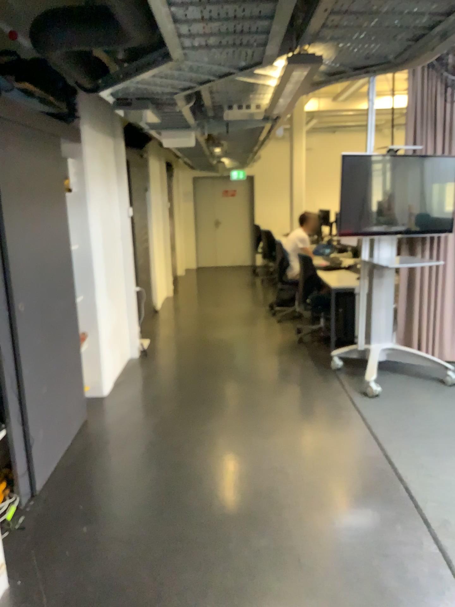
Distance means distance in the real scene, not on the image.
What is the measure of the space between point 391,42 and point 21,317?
2154 mm

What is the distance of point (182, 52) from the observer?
1.92 m

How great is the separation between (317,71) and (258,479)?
215 cm

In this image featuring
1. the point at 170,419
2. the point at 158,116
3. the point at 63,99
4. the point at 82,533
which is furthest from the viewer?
the point at 170,419

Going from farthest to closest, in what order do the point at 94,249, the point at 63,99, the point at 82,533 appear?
1. the point at 94,249
2. the point at 63,99
3. the point at 82,533

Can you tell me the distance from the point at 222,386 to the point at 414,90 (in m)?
3.00

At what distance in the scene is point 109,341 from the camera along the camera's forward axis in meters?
4.39

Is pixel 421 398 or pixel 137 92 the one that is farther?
pixel 421 398

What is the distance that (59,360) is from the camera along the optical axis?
10.4ft

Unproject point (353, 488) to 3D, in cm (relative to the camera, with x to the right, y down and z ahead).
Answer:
(69, 104, 277)

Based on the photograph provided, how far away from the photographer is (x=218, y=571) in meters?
2.21

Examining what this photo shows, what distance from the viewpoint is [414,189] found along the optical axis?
4.19 metres

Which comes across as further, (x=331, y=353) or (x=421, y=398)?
(x=331, y=353)

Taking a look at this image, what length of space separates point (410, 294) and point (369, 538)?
9.20 feet

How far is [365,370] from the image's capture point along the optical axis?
4.30 meters

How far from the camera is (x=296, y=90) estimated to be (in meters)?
2.74

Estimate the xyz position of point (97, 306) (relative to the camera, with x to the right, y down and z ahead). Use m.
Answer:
(-1.03, 0.07, 4.04)

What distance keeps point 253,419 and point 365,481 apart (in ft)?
3.27

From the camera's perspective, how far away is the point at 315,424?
353 cm

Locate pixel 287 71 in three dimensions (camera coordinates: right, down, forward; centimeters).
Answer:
(27, -102, 231)

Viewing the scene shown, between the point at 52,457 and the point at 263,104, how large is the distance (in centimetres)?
245

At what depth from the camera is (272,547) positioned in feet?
7.65

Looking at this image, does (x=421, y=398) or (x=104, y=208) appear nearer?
(x=421, y=398)
